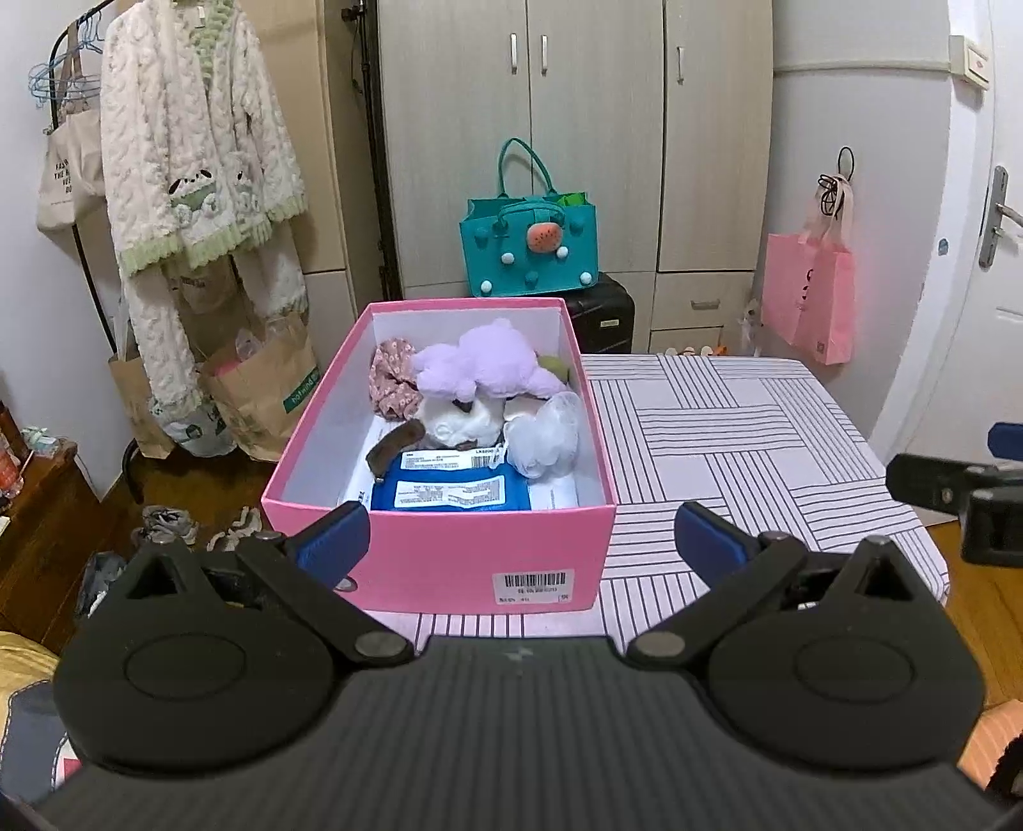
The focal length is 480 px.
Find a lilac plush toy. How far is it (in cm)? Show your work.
Position in the image: (491, 362)
Edges: (413, 363), (536, 357)
Span in the image = √((536 - 413)² + (363 - 357)²) = 123 px
Real span ≈ 10.1 cm
Depth = focal length × real span / span in the image = 480 × 10.1 / 123 = 39.4 cm
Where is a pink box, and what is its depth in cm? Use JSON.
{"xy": [435, 564], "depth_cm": 26.4}
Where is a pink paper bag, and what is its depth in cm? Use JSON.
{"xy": [811, 266], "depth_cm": 94.4}
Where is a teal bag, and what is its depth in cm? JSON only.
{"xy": [520, 243], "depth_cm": 99.5}
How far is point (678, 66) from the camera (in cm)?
95.3
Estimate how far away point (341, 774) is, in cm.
3.5
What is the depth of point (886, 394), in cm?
78.2
